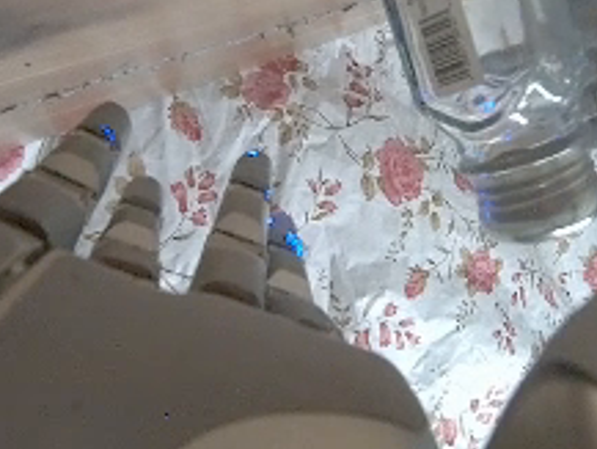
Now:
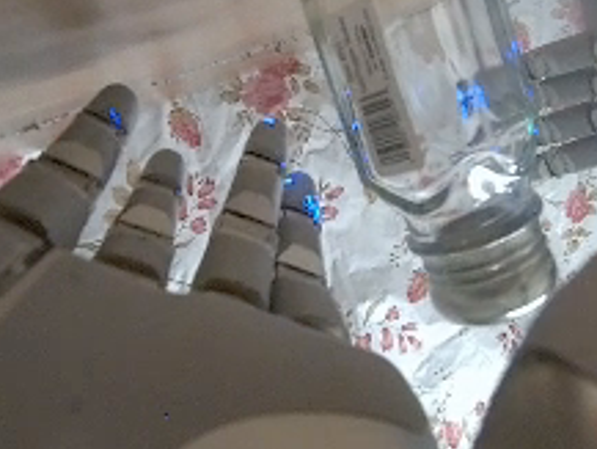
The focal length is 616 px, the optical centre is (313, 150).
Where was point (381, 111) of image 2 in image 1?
[441, 31]
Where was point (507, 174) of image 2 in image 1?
[558, 94]
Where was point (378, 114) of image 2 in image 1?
[438, 34]
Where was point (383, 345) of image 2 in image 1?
[381, 341]
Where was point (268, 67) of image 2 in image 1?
[268, 63]
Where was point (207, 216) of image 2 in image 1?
[207, 210]
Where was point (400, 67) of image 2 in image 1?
out of view
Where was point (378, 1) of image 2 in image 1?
out of view
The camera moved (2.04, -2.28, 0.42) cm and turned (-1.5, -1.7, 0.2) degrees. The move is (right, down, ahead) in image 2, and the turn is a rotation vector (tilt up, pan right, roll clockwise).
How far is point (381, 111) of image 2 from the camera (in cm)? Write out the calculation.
In image 1: (441, 31)
Lens distortion: small, but non-square pixels can throw off triangulation
Depth by eye: about 14.8 cm
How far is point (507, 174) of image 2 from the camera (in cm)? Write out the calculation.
In image 1: (558, 94)
Lens distortion: small
Corrected for the turn = (558, 94) rotated by (1.5, 1.7, -0.2) degrees = (580, 76)
Shift in y = 76 - 174 = -98 px
Pixels from centre = 76 - 150 = -74 px
Depth = (focal length * move down - pixels from centre * move ahead) / shift = (616 * (-2.28) - (-74) * 0.42) / (-98) = (-1404.48 - (-31.08)) / (-98) = -1373.4 / (-98) = 14.0 cm
